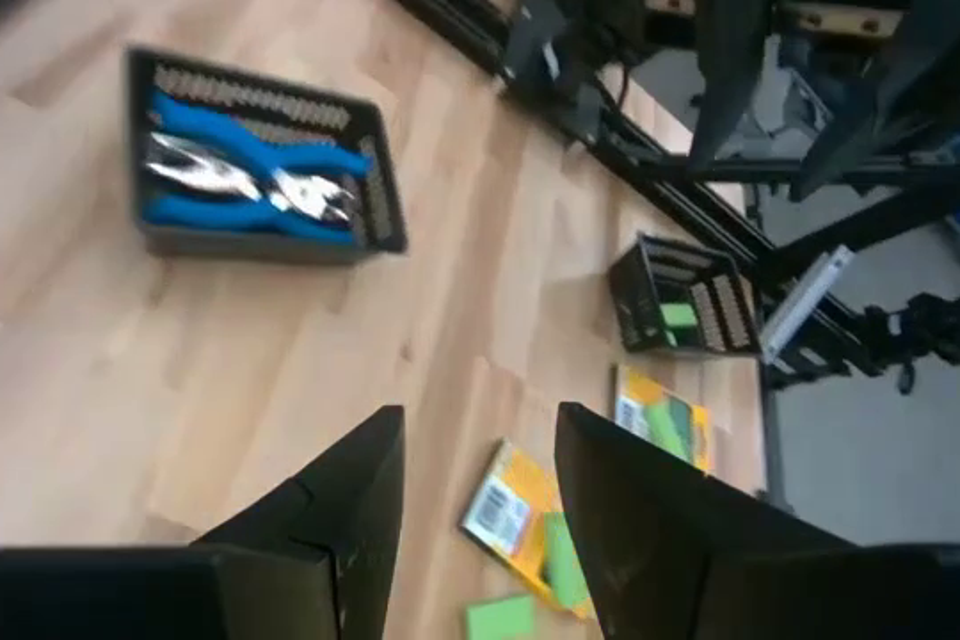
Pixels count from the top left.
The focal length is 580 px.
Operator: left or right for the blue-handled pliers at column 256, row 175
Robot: left
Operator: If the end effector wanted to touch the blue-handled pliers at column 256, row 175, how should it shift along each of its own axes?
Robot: left: 11.5 cm, then up: 2.4 cm, then forward: 25.1 cm
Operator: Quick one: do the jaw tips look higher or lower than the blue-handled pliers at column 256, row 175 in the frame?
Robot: lower
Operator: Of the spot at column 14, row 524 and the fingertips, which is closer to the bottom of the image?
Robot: the spot at column 14, row 524
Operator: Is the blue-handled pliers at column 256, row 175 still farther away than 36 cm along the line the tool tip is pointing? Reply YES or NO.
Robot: NO
